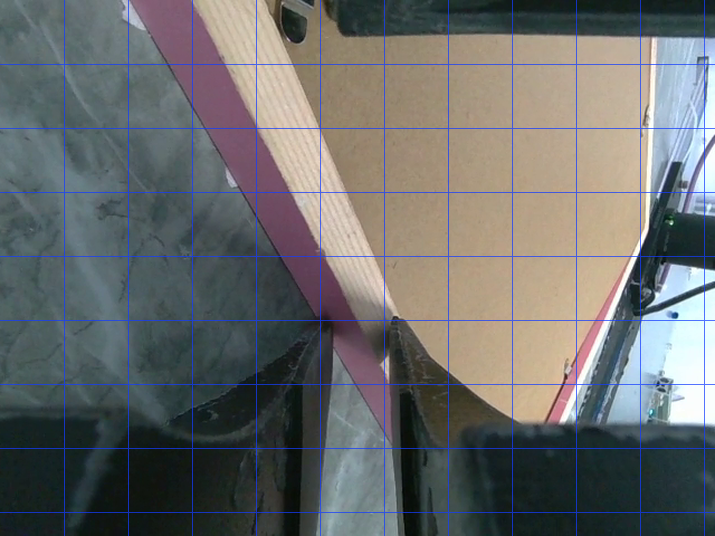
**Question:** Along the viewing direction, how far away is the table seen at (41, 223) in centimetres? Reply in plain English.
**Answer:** In camera coordinates, the table seen at (41, 223) has a depth of 9.2 cm.

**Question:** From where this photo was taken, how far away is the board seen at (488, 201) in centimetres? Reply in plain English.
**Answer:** In this image, the depth of the board seen at (488, 201) is roughly 21.1 cm.

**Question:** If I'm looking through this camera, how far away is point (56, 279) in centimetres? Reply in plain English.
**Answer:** In this image, the depth of point (56, 279) is roughly 9.5 cm.

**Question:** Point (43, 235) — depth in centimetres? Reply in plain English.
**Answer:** Point (43, 235) sits 9.2 cm from the camera.

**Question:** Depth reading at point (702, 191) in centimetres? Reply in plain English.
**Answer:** Along the camera's viewing axis, point (702, 191) is 83.1 cm out.

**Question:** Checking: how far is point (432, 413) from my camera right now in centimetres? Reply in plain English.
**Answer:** The distance from the camera to point (432, 413) is 7.7 cm.

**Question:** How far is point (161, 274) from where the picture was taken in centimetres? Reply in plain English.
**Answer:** The camera sees point (161, 274) at a depth of 11.1 cm.

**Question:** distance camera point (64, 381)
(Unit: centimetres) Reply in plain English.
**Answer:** Point (64, 381) appears at a camera distance of 10.0 cm.

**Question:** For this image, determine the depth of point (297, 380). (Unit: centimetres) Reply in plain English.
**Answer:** The distance from the camera to point (297, 380) is 9.4 cm.

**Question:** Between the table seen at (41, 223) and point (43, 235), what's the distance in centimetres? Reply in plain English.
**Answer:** Between the table seen at (41, 223) and point (43, 235), the distance is 0.2 cm.

